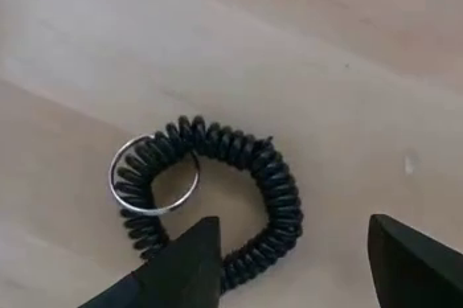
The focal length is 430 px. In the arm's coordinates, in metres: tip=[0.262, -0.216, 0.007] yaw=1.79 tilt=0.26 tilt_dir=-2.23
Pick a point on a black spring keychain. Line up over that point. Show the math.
Black spring keychain: pixel (221, 143)
Spot straight below the gripper: (311, 218)
Gap right in the image ≈ -0.026 m
Gap up in the image ≈ 0.023 m
Image right, in the arm's axes = (cos(yaw), sin(yaw)) = (cos(1.79), sin(1.79)) = (-0.217, 0.976)
Image up, in the arm's axes = (-sin(yaw), cos(yaw)) = (-0.976, -0.217)
Move = gap right * image right + gap up * image up = -0.026 * (-0.217, 0.976) + 0.023 * (-0.976, -0.217) = (-0.017, -0.030) m
New position = tip + move = (0.262, -0.216) + (-0.017, -0.030) = (0.245, -0.246) m
Length of the move = sqrt((-0.017)^2 + (-0.030)^2) = 0.034 m
Lined up already (within 0.02 m)? 0.034 >= 0.02, so no
